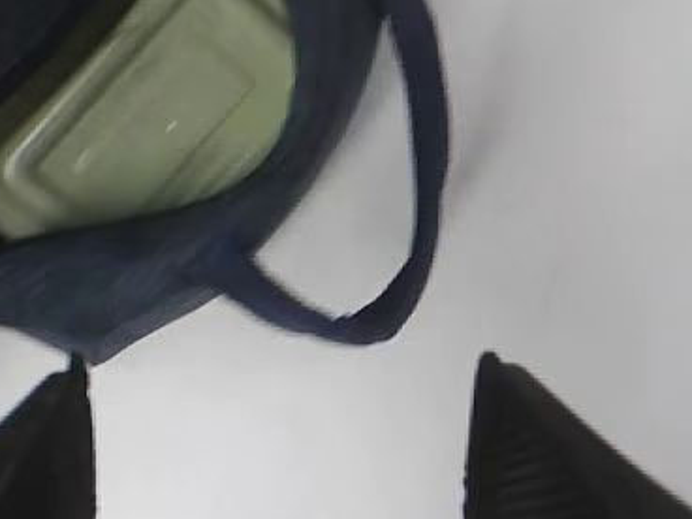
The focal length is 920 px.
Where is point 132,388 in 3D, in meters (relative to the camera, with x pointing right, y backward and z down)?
(-0.100, -0.430, 0.061)

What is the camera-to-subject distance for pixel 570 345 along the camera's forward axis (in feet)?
1.49

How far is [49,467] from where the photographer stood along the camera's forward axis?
0.10m

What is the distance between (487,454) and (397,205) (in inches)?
13.60

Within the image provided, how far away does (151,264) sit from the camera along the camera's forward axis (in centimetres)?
28.5

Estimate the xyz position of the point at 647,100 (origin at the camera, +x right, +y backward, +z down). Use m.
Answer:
(0.151, -0.473, -0.080)

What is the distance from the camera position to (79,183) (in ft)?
1.24

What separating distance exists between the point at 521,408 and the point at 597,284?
36.8 cm

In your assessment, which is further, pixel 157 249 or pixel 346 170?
pixel 346 170

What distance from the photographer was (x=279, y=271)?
44.4cm

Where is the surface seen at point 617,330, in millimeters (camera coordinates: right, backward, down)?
(131, -456, 34)

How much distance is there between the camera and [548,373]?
1.478ft

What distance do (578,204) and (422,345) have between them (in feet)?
0.34

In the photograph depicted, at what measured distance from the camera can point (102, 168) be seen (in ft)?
1.25

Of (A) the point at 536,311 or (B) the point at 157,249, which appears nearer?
(B) the point at 157,249

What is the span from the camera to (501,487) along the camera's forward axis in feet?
0.35

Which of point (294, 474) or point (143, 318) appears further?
point (294, 474)

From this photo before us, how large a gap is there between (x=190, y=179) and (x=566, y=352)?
0.654 ft

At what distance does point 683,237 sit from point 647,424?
93mm

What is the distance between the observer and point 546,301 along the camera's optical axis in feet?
1.49

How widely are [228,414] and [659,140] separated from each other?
25.2cm
